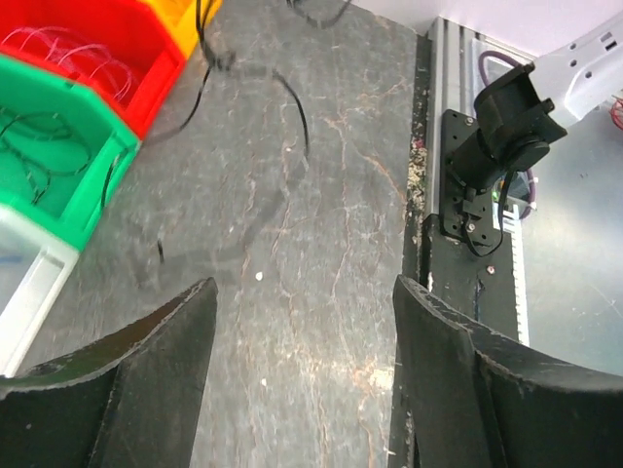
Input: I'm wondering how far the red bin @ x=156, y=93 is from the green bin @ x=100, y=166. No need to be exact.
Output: Around 4 inches.
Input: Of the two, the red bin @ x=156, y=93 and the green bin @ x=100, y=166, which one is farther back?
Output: I think the red bin.
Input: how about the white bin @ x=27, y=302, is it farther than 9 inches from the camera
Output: yes
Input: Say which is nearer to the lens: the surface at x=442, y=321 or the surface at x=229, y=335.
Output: It looks like the surface at x=442, y=321 is nearer.
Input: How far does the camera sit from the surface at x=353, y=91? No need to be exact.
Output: It's about 22 inches away.
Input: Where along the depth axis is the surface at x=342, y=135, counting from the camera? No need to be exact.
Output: The surface at x=342, y=135 sits about 20 inches away.
